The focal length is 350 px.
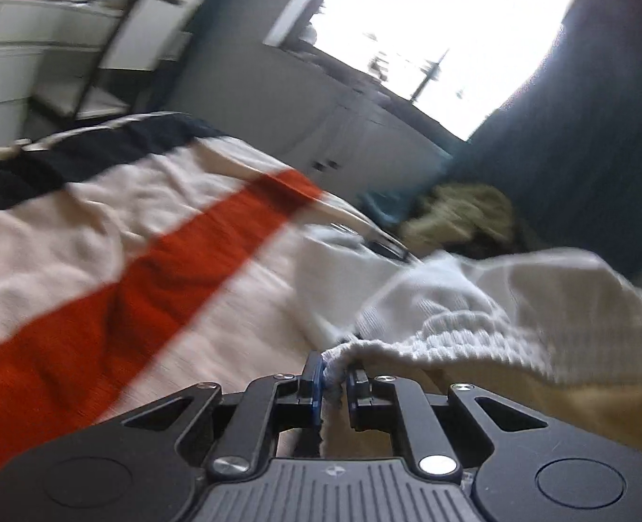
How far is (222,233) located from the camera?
0.371m

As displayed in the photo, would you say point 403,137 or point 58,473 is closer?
point 58,473

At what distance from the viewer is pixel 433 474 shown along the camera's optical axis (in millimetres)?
55

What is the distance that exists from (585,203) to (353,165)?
1278mm

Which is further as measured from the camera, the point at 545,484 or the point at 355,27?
the point at 355,27

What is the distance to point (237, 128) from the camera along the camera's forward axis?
1.718 meters

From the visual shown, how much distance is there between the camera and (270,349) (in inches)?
11.13

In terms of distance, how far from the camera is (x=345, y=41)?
5.310ft

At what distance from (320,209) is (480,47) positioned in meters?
1.672

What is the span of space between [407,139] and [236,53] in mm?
994

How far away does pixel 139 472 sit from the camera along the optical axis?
0.052 metres

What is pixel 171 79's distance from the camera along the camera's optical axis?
5.342 feet

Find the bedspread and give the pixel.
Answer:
(95, 251)

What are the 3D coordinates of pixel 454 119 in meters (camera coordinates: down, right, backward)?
(-0.743, 0.682, -1.657)

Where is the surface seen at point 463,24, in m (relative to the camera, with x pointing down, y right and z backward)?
(-1.277, 0.737, -1.481)

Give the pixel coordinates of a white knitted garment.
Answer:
(498, 308)

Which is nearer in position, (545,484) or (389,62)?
(545,484)

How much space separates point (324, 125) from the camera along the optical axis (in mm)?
1637

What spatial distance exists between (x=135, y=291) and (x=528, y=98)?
182.6cm
